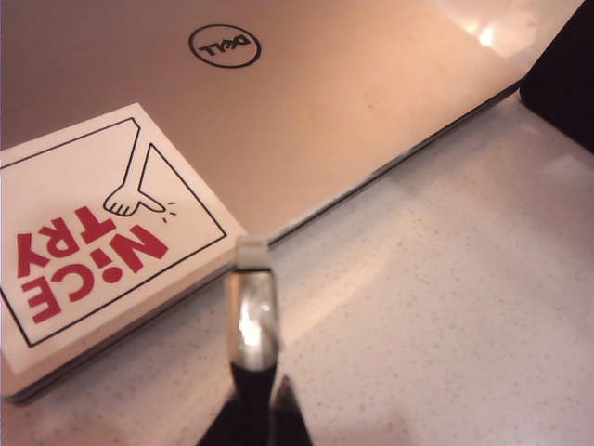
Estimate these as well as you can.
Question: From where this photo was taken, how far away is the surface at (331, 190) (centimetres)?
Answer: 19.5 centimetres

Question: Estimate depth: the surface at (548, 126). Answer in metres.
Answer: 0.289 metres

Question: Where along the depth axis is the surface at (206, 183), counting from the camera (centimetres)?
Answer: 18.5 centimetres

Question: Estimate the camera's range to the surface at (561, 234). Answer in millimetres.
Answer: 236 millimetres

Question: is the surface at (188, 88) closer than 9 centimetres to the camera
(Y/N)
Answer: N

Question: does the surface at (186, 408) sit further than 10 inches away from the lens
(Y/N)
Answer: N

